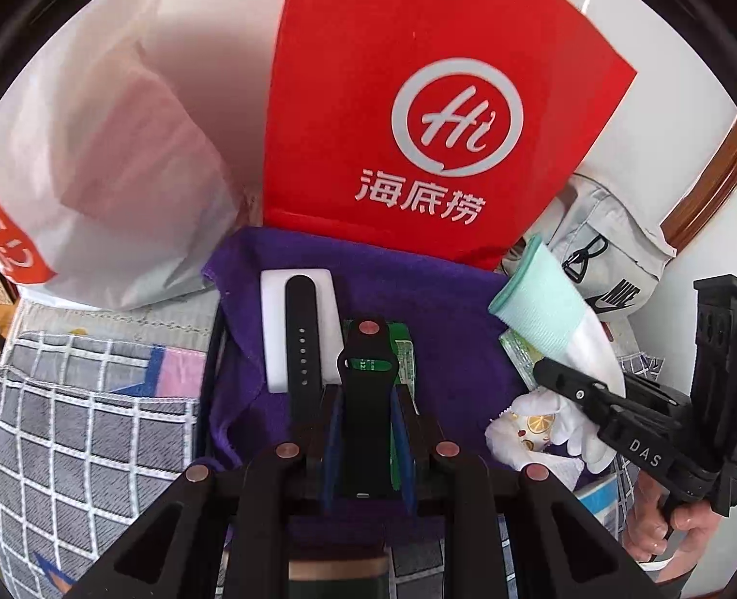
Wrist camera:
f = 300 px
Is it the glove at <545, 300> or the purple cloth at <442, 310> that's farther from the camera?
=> purple cloth
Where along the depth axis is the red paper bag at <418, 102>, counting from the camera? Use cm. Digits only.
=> 14.3
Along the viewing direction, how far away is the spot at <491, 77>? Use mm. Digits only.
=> 125
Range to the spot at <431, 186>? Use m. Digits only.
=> 0.195
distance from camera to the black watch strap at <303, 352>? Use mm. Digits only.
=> 172
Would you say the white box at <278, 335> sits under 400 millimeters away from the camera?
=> yep
